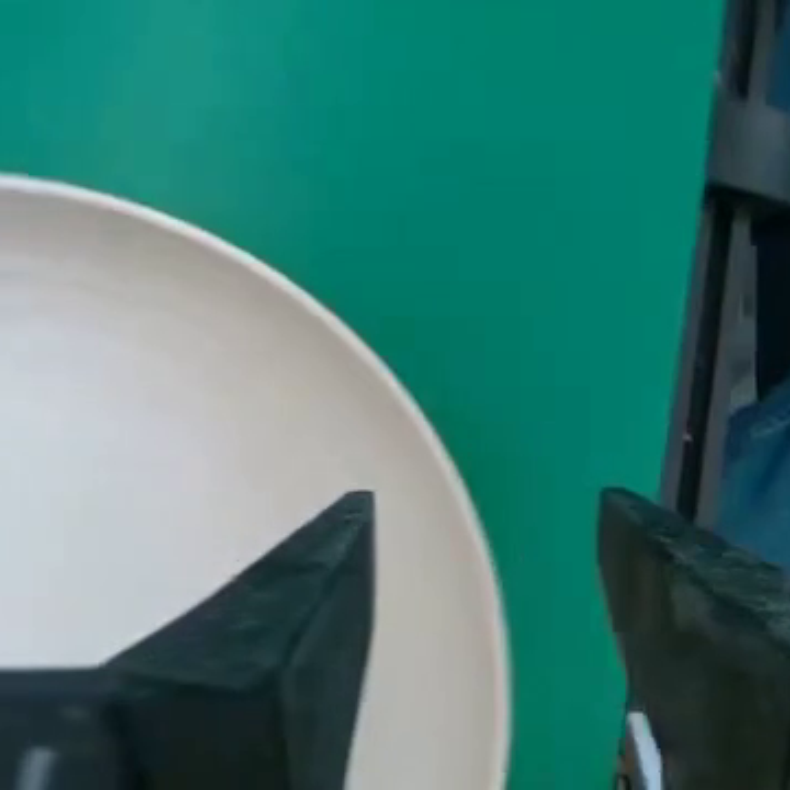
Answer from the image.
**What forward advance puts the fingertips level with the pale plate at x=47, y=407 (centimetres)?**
4

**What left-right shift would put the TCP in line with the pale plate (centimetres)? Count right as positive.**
-9

